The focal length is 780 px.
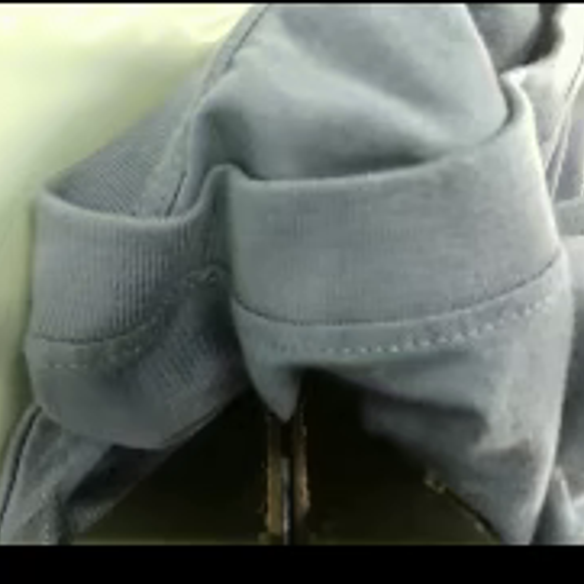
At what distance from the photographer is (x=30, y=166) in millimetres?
142

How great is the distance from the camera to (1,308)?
14.6 cm

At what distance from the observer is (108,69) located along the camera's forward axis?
0.15 m

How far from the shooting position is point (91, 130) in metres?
0.15

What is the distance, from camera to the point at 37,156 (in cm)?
14.3

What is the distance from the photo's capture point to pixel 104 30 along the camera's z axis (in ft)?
0.48
